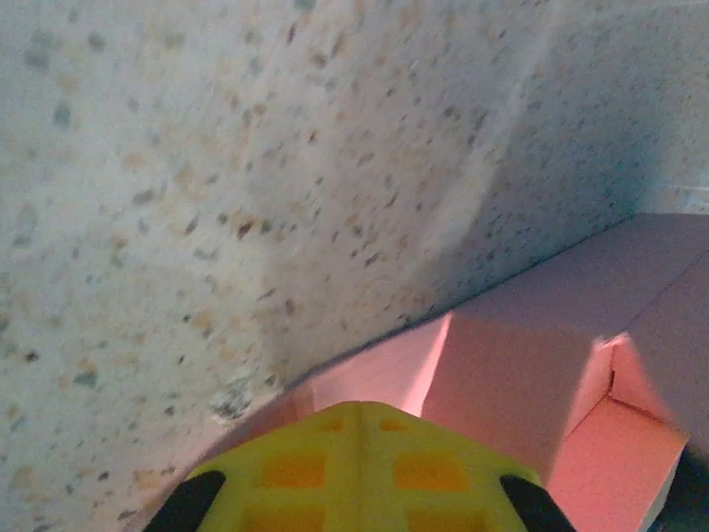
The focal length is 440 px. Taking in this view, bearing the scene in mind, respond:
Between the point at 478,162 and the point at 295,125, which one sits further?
the point at 478,162

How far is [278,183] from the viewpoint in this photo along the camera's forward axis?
0.077 metres

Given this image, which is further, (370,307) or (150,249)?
(370,307)

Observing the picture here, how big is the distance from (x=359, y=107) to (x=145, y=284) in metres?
0.050

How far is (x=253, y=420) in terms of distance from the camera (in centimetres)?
8.6

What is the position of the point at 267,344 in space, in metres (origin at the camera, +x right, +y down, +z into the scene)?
(-0.017, 0.015, 0.084)

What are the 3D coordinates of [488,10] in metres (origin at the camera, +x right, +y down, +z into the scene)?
(0.031, -0.060, 0.101)

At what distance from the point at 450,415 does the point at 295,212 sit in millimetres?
73

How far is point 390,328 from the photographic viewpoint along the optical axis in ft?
0.351

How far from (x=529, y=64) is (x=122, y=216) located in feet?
0.356

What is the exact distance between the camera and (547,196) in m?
0.143

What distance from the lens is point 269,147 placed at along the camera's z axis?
0.242 feet

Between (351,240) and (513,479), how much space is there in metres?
0.052

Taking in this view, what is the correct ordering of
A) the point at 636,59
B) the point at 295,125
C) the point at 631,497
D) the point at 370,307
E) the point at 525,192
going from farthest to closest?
the point at 631,497, the point at 636,59, the point at 525,192, the point at 370,307, the point at 295,125

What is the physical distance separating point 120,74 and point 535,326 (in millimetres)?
97

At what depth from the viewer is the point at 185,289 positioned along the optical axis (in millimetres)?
70

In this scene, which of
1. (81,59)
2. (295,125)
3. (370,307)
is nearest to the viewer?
(81,59)

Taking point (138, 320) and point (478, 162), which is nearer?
point (138, 320)

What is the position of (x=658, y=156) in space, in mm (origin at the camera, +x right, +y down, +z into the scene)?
(146, -53, 208)

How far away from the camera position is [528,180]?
0.434ft

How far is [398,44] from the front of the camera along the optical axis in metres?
0.086

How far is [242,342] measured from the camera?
0.080 meters

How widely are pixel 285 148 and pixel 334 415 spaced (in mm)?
49
